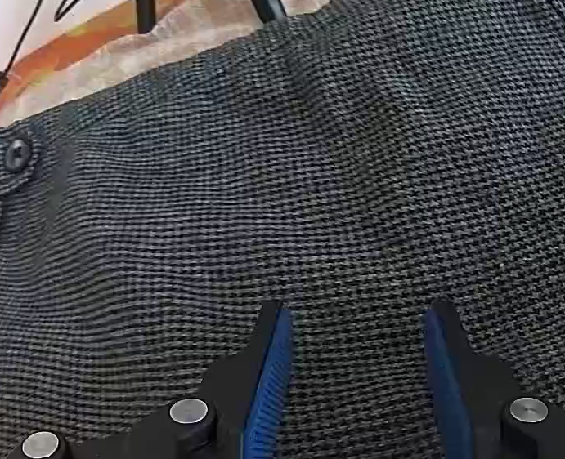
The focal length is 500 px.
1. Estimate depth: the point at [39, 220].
7.2 inches
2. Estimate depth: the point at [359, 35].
6.5 inches
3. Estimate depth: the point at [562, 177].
5.0 inches
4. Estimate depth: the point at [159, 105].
7.5 inches
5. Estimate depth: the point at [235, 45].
7.5 inches
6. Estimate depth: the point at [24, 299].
6.7 inches
